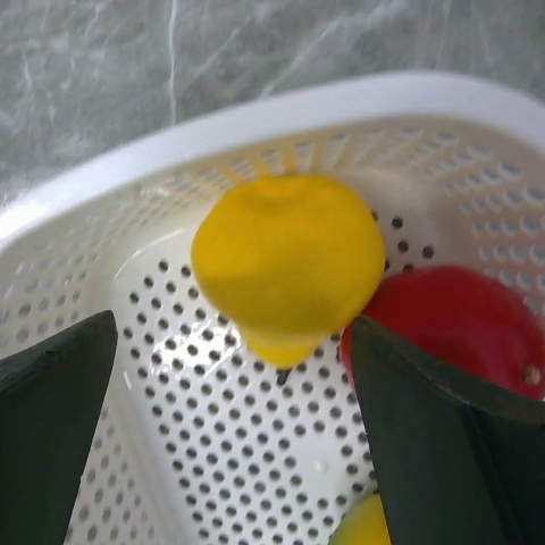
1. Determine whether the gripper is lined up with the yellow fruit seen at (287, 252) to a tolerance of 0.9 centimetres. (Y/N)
N
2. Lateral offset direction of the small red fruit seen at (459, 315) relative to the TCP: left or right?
right
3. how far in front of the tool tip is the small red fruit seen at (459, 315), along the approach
~0.8 centimetres
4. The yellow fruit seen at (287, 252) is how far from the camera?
~16.0 centimetres
